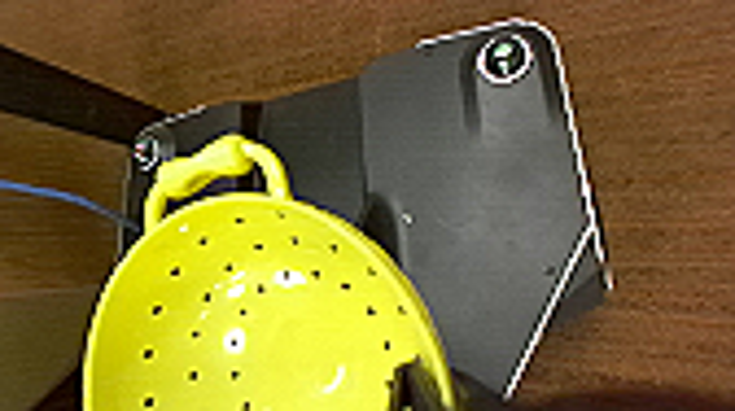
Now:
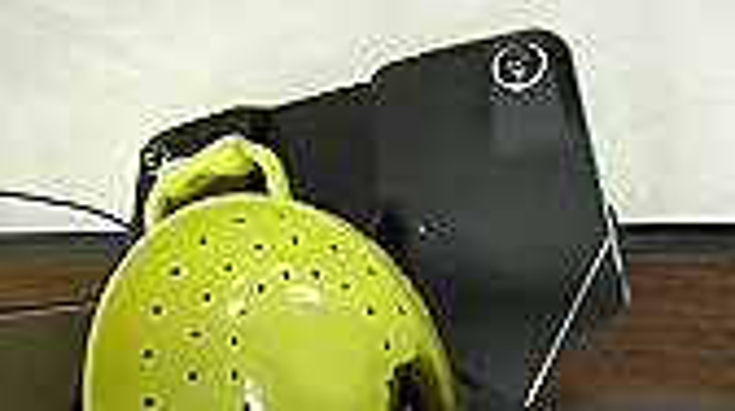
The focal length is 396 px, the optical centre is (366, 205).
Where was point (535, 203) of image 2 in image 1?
[520, 194]
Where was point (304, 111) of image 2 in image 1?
[294, 105]
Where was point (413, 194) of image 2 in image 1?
[400, 186]
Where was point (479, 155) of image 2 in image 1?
[465, 147]
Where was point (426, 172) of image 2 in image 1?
[413, 164]
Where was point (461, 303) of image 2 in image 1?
[446, 293]
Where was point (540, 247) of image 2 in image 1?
[524, 237]
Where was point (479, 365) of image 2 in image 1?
[463, 353]
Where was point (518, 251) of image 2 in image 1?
[502, 241]
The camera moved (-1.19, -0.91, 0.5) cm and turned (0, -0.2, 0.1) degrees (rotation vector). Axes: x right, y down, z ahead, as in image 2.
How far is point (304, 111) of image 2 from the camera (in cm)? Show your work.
Match in image 1: (294, 105)
Lens distortion: small
Corrected for the turn = (294, 105) rotated by (0, 0.2, -0.1) degrees = (295, 105)
Shift in x = 295 − 304 = -9 px, too small to triangulate
Depth ≈ 59.0 cm
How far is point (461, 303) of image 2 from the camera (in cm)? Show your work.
Match in image 1: (446, 293)
Lens distortion: small
Corrected for the turn = (446, 293) rotated by (0, 0.2, -0.1) degrees = (448, 293)
Shift in x = 448 − 461 = -13 px
Pixels from centre = 448 − 366 = 82 px
Depth = (focal length × move right − pixels from centre × move ahead) ÷ shift = (396 × (-1.19) − 82 × 0.5) ÷ (-13) = (-471.24 − 41) ÷ (-13) = -512.24 ÷ (-13) = 39.4 cm
